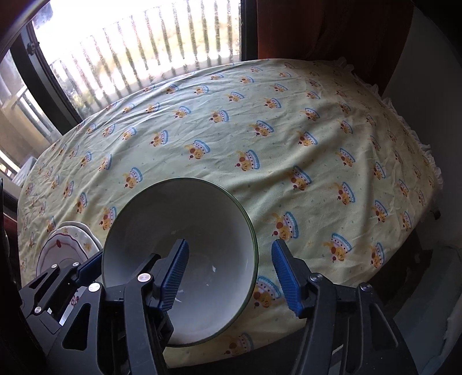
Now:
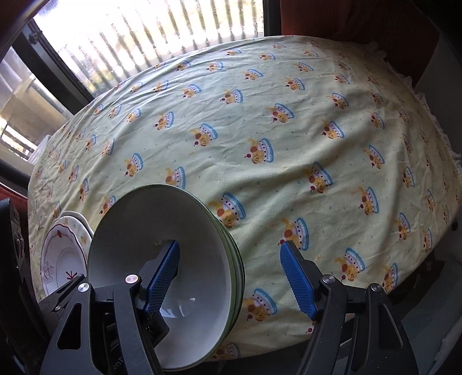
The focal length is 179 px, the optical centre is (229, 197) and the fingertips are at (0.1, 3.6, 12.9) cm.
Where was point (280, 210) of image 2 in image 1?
[270, 207]
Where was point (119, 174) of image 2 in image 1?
[118, 187]
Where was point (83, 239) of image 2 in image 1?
[87, 246]
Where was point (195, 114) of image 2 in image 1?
[188, 132]
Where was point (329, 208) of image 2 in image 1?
[311, 202]
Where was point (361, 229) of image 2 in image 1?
[342, 217]
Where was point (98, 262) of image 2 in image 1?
[108, 263]
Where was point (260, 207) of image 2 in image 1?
[253, 206]
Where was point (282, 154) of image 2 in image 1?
[266, 162]
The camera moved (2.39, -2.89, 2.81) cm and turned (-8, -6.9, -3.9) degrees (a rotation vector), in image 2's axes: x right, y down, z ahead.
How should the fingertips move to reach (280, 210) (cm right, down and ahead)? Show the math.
Same point in image 1: (270, 207)
Lens distortion: small
Without the rotation = (270, 207) rotated by (8, 6.9, 3.9) degrees = (294, 185)
Shift in y = 185 - 210 = -25 px
Pixels from centre = 185 - 197 = -12 px
Depth = (focal length × move down - pixels from centre × move ahead) / shift = (179 × (-2.89) - (-12) × 2.81) / (-25) = (-517.31 - (-33.72)) / (-25) = -483.59 / (-25) = 19.3 cm
Right of the camera = (x - centre x) × depth / focal length = (280 - 229) × 19.3 / 179 = 5.5 cm
Down from the camera = (y - centre y) × depth / focal length = (210 - 197) × 19.3 / 179 = 1.4 cm
Offset = (right, down, depth) - fingertips = (5.5, 1.4, 19.3) - (0.1, 3.6, 12.9) = (5.4, -2.2, 6.4) cm
If I closed now, would that point be between the fingertips? no
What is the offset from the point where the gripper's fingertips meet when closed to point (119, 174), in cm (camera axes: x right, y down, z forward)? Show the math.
Same point in image 1: (118, 187)
Lens distortion: large, but it mostly cancels out here
Without the rotation = (118, 187) rotated by (8, 6.9, 3.9) degrees = (146, 156)
Shift in x = 146 - 119 = 27 px
Pixels from centre = 146 - 229 = -83 px
Depth = (focal length × move right - pixels from centre × move ahead) / shift = (179 × 2.39 - (-83) × 2.81) / 27 = (427.81 - (-233.23)) / 27 = 661.04 / 27 = 24.5 cm
Right of the camera ≈ -17.8 cm
Down from the camera ≈ -3.7 cm
Offset = (right, down, depth) - fingertips = (-17.8, -3.7, 24.5) - (0.1, 3.6, 12.9) = (-17.9, -7.3, 11.6) cm
If I closed now, would that point be between the fingertips? no
